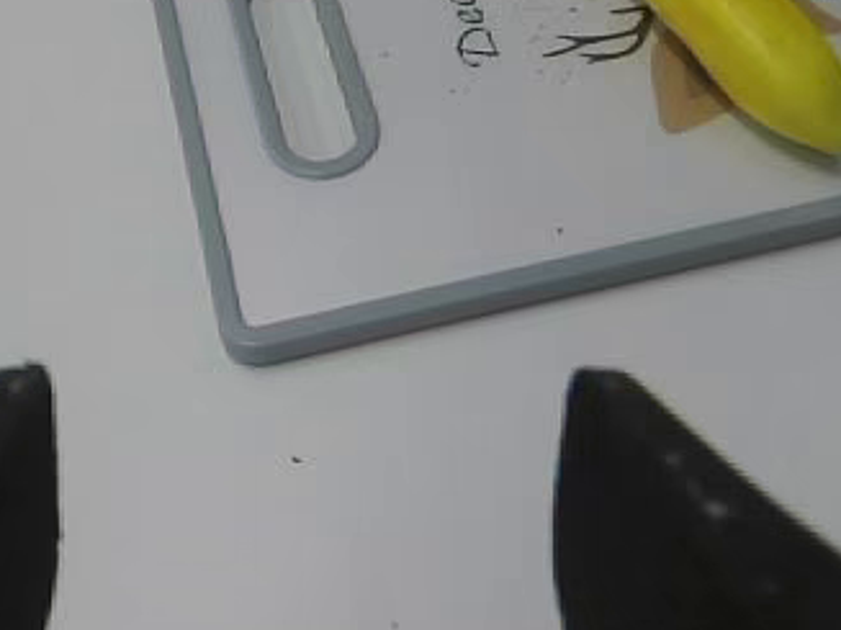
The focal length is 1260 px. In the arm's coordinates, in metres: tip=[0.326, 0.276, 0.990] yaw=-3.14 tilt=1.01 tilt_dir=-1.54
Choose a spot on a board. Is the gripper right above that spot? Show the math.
Board: at (513, 142)
Where the gripper would land: below the image
Error right in the image: about 0.065 m
Error up in the image: about 0.205 m
Image right, in the arm's axes = (cos(yaw), sin(yaw)) = (cos(-3.14), sin(-3.14)) = (-1.000, -0.002)
Image up, in the arm's axes = (-sin(yaw), cos(yaw)) = (0.002, -1.000)
Move = error right * image right + error up * image up = 0.065 * (-1.000, -0.002) + 0.205 * (0.002, -1.000) = (-0.065, -0.205) m
Target = tip + move = (0.326, 0.276) + (-0.065, -0.205) = (0.261, 0.071) m
Distance to move = sqrt((-0.065)^2 + (-0.205)^2) = 0.215 m
Lined up (within 0.02 m)? 0.215 >= 0.02, so no
